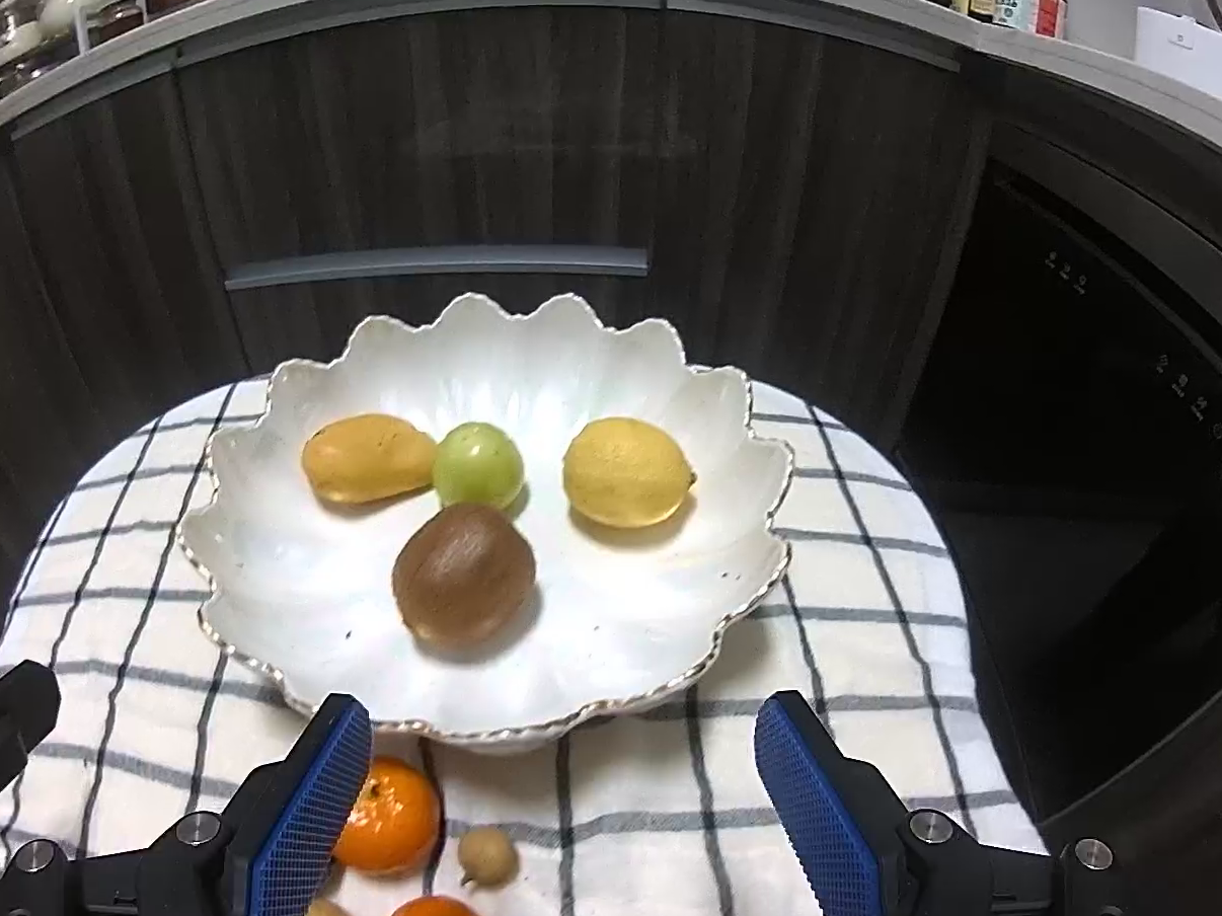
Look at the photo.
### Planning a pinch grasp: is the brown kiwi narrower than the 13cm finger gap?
Yep

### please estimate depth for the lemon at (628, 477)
29.2cm

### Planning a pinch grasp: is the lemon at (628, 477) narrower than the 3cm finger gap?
Nope

